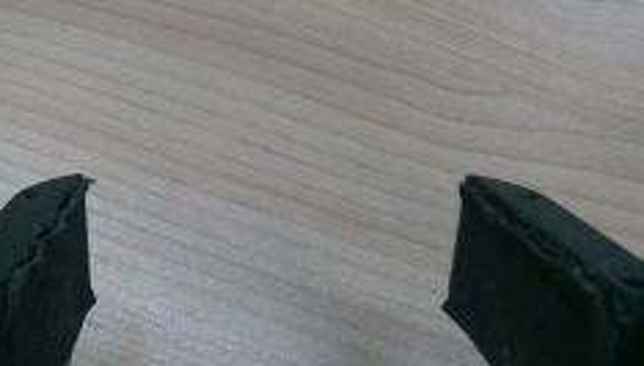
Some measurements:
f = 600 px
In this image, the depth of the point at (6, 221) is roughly 74 millimeters.
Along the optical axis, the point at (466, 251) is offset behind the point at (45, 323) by 27 millimeters.
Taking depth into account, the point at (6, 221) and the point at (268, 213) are 74 millimeters apart.
